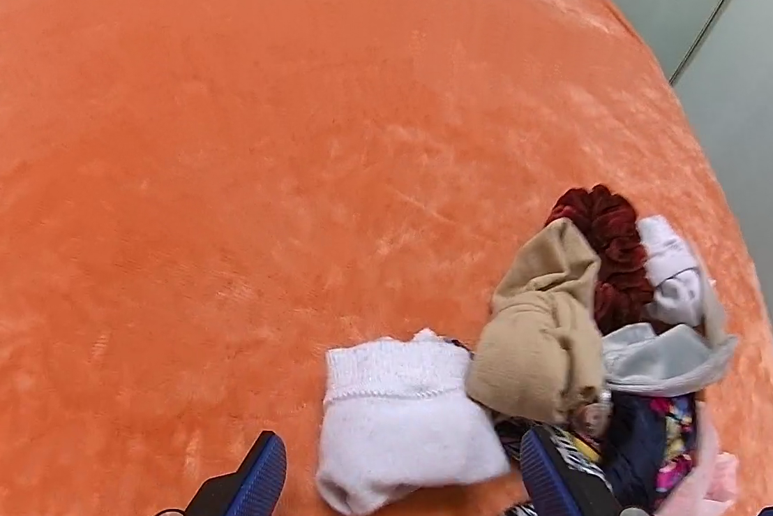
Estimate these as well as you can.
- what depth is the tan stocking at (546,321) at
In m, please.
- 0.15 m
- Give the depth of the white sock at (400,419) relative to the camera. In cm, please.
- 13 cm
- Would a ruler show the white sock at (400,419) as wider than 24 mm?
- yes
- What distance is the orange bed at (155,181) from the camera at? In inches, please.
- 7 in
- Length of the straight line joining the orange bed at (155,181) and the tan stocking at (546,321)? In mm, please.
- 193 mm
